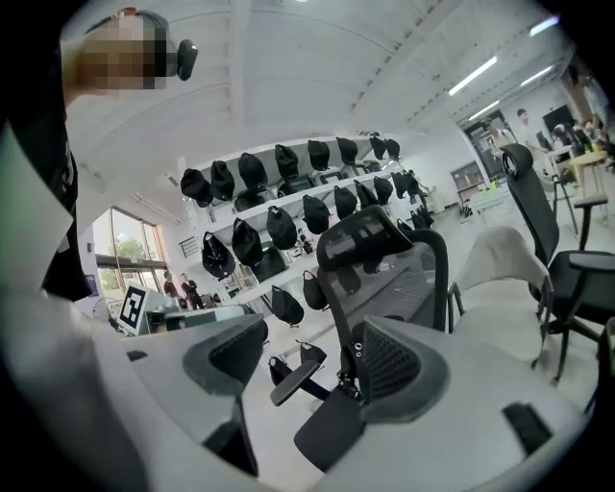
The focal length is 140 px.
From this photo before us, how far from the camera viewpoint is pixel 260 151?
2.862ft

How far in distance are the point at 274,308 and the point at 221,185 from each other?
2.413 ft

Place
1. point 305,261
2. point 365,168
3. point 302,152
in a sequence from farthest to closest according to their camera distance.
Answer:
point 365,168 → point 302,152 → point 305,261

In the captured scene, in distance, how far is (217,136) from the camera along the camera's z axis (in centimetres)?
139.7

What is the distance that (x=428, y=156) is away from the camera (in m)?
3.351

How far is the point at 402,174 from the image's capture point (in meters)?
1.236

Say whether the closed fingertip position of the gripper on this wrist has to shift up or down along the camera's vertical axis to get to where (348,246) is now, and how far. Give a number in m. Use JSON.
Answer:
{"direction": "up", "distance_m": 0.052}

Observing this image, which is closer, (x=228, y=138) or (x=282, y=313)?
(x=282, y=313)

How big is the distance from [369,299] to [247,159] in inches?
37.92

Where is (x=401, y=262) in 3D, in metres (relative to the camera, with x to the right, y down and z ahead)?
(0.302, 0.055, 0.434)

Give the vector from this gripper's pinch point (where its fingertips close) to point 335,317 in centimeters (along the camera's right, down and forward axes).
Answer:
(12.9, 28.6, 53.6)

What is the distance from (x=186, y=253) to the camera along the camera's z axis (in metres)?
5.581

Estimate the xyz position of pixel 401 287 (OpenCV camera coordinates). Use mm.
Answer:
(310, 141, 437)

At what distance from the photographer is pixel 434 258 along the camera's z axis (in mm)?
354

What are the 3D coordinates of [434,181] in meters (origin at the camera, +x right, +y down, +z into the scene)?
(3.909, -2.043, 3.491)

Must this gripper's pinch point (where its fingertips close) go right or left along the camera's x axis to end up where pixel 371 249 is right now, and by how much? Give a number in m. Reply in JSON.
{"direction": "right", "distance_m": 0.221}

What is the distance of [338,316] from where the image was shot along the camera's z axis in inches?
24.88

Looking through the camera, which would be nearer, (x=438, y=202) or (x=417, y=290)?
(x=417, y=290)

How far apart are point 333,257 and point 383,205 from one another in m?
0.921

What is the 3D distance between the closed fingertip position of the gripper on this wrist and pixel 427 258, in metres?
0.450

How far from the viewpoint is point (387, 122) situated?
7.945 feet

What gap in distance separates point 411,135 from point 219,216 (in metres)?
5.188

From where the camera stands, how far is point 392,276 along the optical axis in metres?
0.459

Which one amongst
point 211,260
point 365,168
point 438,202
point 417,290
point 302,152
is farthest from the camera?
point 438,202

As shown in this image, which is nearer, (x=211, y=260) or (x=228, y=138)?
(x=211, y=260)

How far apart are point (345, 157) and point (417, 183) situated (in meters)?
0.883

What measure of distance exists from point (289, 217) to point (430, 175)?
522.5cm
